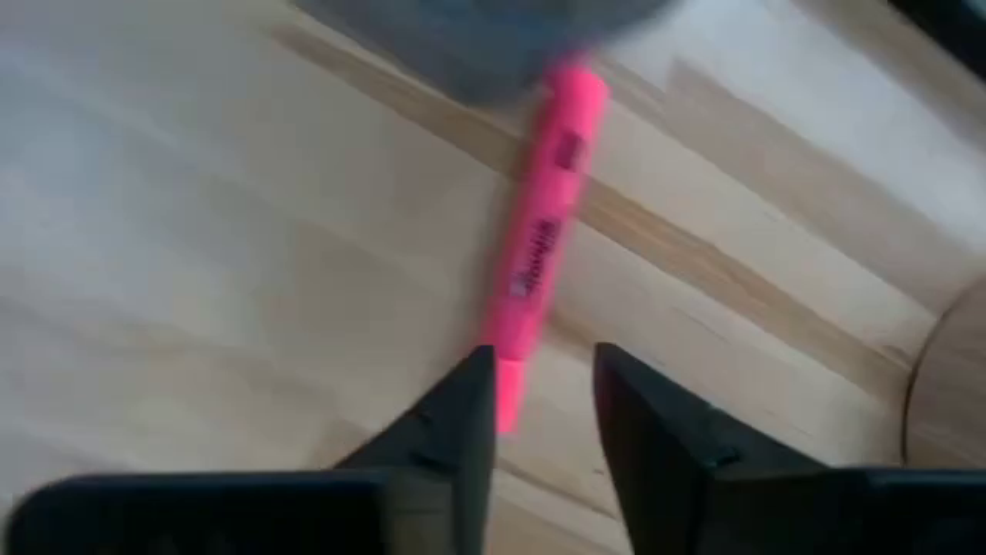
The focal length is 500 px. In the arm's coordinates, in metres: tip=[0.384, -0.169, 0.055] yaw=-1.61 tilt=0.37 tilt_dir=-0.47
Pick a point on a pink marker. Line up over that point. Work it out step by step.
Pink marker: at (536, 255)
Going straight down, the gripper lands at: (506, 330)
Error right in the picture ≈ 0.010 m
Error up in the picture ≈ 0.025 m
Picture right, in the arm's axes = (cos(yaw), sin(yaw)) = (cos(-1.61), sin(-1.61)) = (-0.039, -0.999)
Picture up, in the arm's axes = (-sin(yaw), cos(yaw)) = (0.999, -0.039)
Move = error right × picture right + error up × picture up = 0.010 × (-0.039, -0.999) + 0.025 × (0.999, -0.039) = (0.025, -0.011) m
Target = tip + move = (0.384, -0.169) + (0.025, -0.011) = (0.409, -0.180) m
Distance to move = √(0.025² + (-0.011)²) = 0.027 m
Lined up already (within 0.02 m)? 0.027 ≥ 0.02, so no
